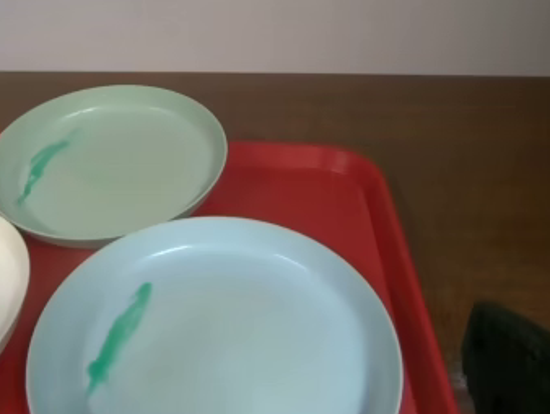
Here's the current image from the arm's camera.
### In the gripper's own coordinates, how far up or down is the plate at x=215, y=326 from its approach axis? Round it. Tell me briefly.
The gripper should go 15 cm down.

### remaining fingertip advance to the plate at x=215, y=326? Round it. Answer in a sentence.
The approach-axis offset between the TCP and the plate at x=215, y=326 is 15 cm.

